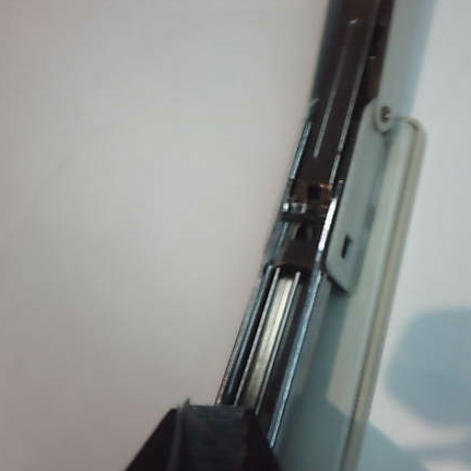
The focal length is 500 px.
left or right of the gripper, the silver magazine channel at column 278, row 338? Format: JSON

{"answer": "right"}

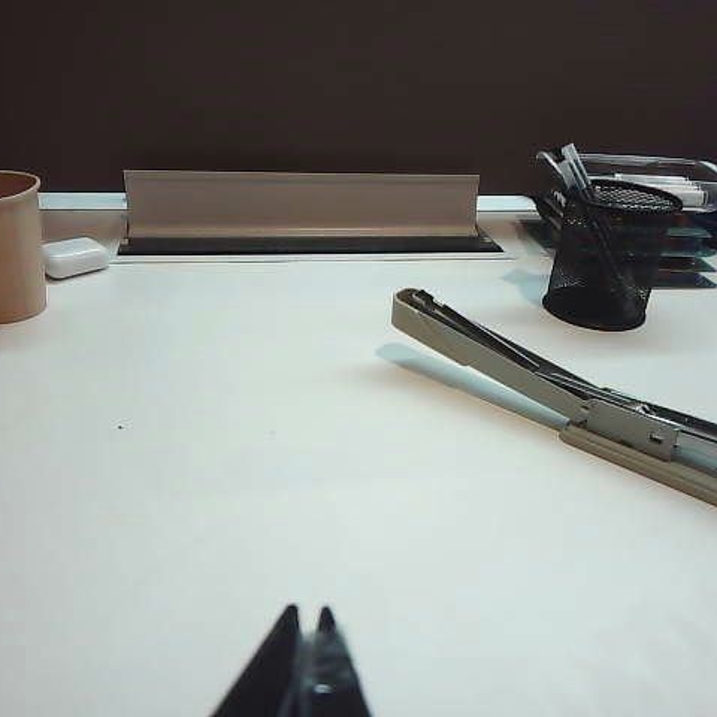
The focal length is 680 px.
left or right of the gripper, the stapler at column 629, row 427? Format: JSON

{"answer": "right"}

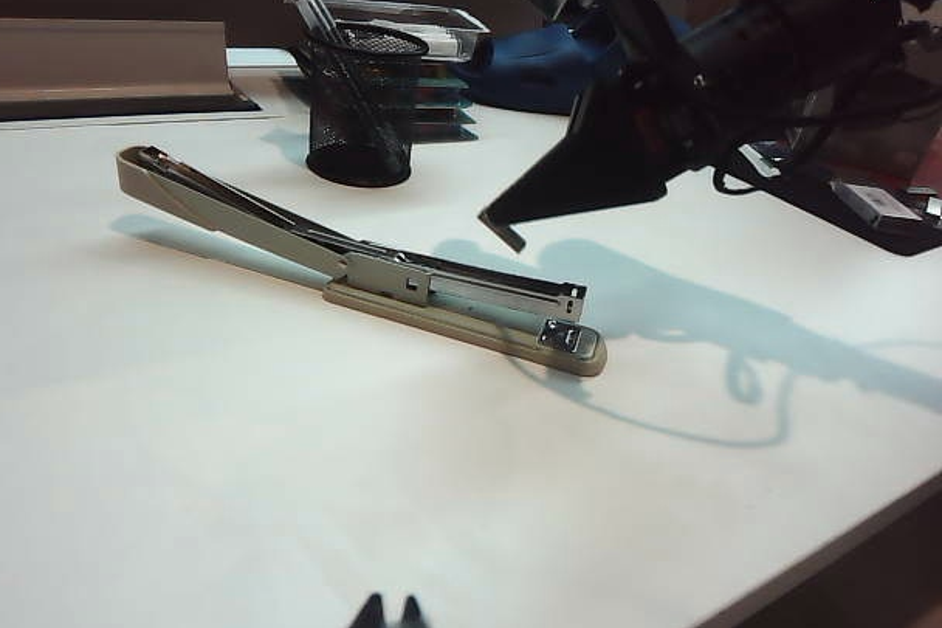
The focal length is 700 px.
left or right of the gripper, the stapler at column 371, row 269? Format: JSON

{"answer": "left"}

